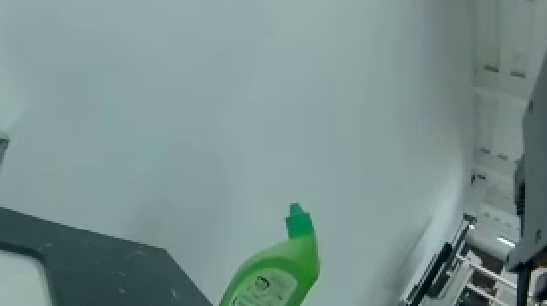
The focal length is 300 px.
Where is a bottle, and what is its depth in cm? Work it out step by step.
Location: (267, 289)
Opposite edges: (252, 257), (308, 292)
Apparent span = sqrt((308 - 252)^2 + (292 - 257)^2) = 66 px
Actual span ≈ 7.5 cm
Depth = focal length * actual span / apparent span = 300 * 7.5 / 66 = 34.1 cm
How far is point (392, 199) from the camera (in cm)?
153.8
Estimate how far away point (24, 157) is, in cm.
43.2
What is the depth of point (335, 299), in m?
1.53
